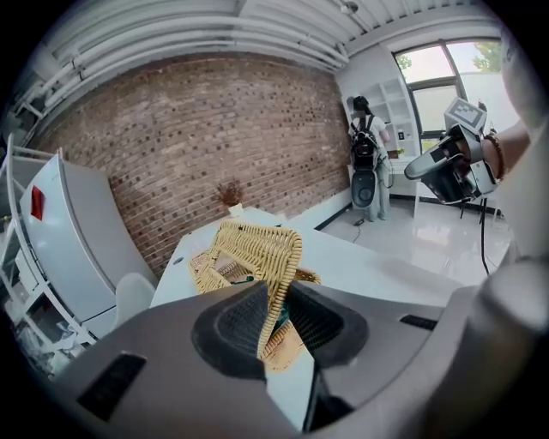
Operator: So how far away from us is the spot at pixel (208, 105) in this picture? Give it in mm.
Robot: 896 mm
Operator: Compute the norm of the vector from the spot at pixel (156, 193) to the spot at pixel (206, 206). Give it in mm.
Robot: 447 mm
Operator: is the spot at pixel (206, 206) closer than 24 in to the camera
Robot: nope
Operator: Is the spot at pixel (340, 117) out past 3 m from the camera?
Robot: nope
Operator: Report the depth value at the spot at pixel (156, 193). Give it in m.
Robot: 0.838 m
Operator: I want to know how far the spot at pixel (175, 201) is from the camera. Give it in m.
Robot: 0.932 m
